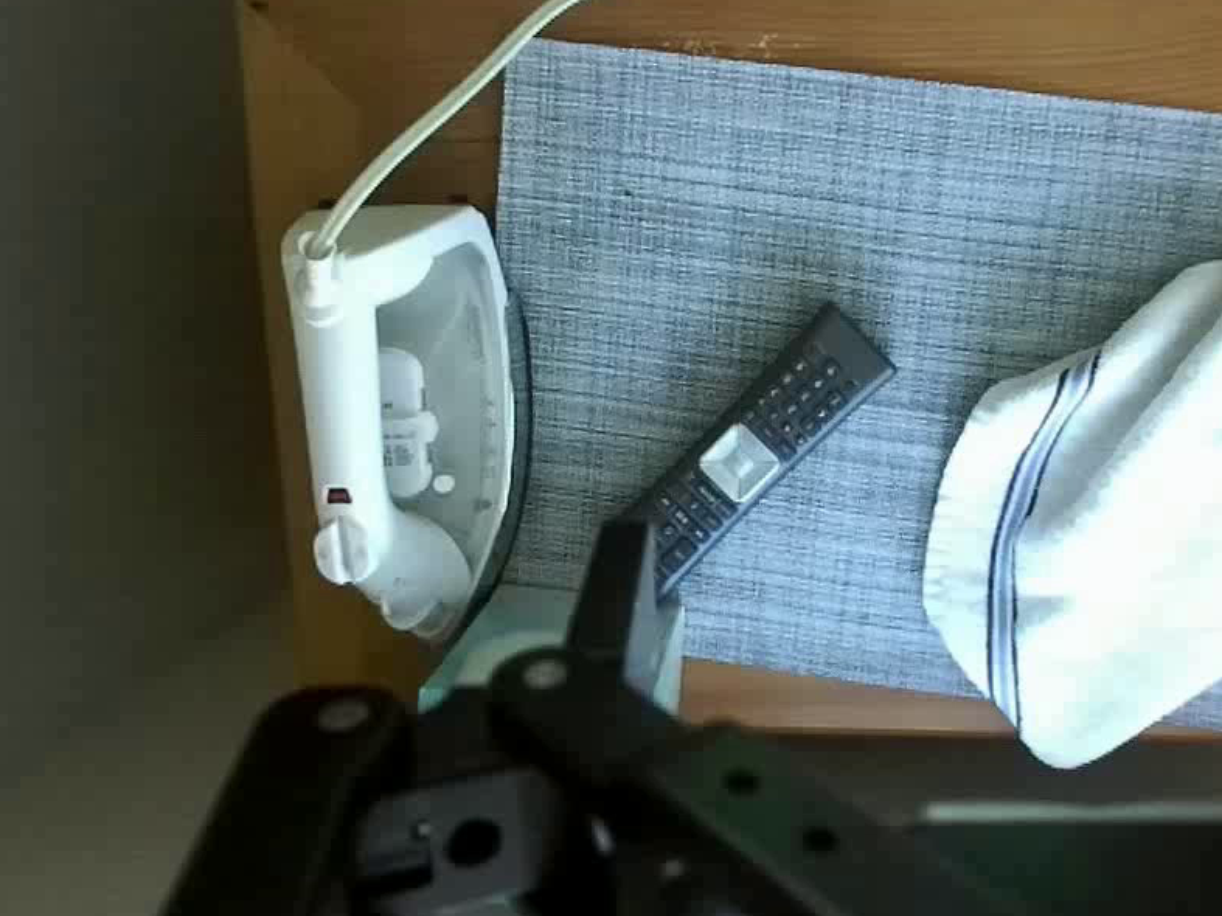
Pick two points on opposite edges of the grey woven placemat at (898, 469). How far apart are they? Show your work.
Actual size ≈ 33.2 cm
Edges: (875, 682), (941, 85)
Size in the image = √((941 − 875)² + (682 − 85)²) = 601 px
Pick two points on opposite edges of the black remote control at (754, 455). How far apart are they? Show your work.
Actual size ≈ 4.6 cm
Edges: (719, 420), (779, 480)
Size in the image = √((779 − 719)² + (480 − 420)²) = 85 px
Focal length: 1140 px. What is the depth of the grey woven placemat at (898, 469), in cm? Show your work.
Depth = focal length × actual size ÷ size in the image = 1140 × 33.2 ÷ 601 = 63.0 cm
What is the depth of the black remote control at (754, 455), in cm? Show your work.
Depth = focal length × actual size ÷ size in the image = 1140 × 4.6 ÷ 85 = 61.7 cm
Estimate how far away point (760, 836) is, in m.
0.086
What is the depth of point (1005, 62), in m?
0.585
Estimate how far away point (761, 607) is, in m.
0.654
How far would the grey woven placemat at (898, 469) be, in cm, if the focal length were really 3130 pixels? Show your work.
Depth = focal length × actual size ÷ size in the image = 3130 × 33.2 ÷ 601 = 172.9 cm
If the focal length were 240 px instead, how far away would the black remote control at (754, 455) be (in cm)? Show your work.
Depth = focal length × actual size ÷ size in the image = 240 × 4.6 ÷ 85 = 13.0 cm
